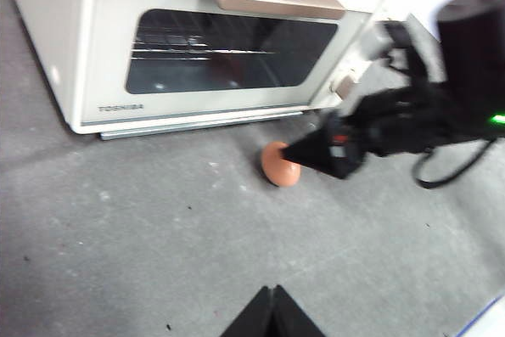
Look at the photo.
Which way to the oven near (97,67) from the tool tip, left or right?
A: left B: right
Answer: A: left
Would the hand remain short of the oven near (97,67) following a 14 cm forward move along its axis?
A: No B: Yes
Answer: B: Yes
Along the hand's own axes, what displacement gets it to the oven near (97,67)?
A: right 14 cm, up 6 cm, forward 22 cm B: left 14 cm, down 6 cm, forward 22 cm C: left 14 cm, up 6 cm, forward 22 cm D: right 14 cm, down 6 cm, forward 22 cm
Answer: C: left 14 cm, up 6 cm, forward 22 cm
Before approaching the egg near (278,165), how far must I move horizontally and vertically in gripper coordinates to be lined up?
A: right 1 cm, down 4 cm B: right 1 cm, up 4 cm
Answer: A: right 1 cm, down 4 cm
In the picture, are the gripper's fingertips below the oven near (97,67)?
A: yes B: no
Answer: A: yes
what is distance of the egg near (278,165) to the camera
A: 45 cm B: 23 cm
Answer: A: 45 cm
